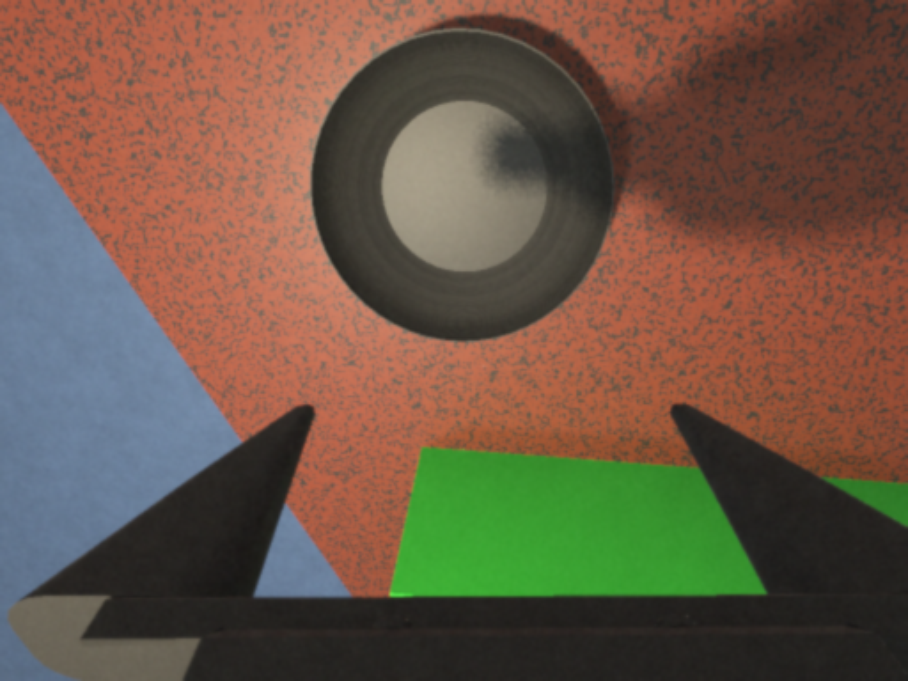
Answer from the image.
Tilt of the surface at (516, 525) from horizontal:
90°
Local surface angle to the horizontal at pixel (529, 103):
46°
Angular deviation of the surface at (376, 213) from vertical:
48°
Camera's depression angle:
63°
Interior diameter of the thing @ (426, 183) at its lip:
17.1 centimetres
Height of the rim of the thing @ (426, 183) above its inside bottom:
4.8 centimetres
